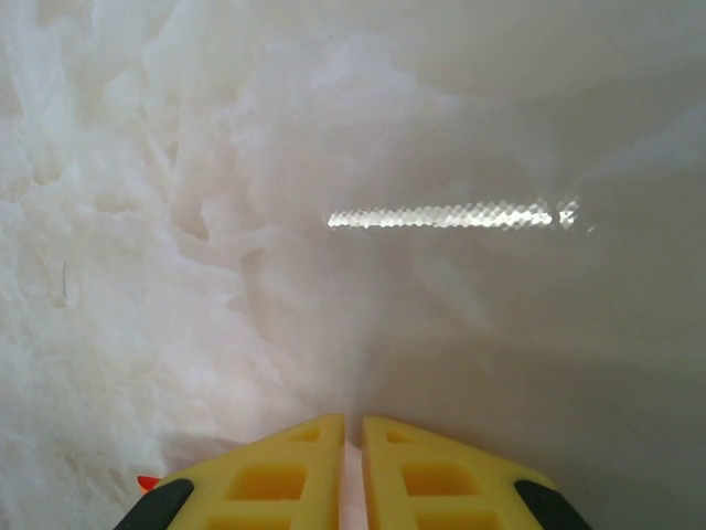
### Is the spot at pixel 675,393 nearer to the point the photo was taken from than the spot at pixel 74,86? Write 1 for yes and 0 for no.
1

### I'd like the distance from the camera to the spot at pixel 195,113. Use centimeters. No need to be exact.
10 centimetres.

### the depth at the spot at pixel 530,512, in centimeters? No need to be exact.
6 centimetres.

